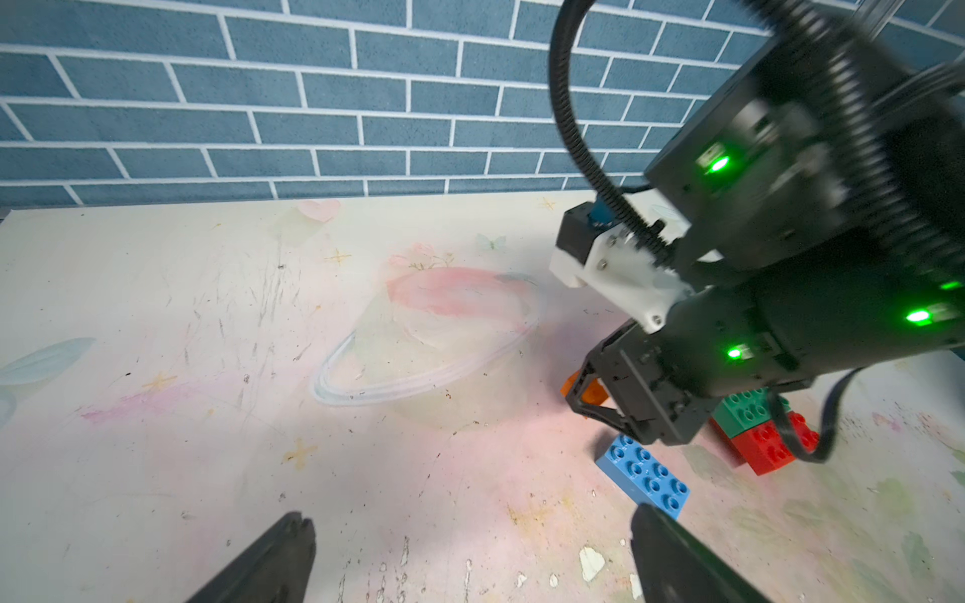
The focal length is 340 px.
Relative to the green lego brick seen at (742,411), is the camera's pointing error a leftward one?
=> Yes
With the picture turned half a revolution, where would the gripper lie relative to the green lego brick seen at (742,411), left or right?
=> Right
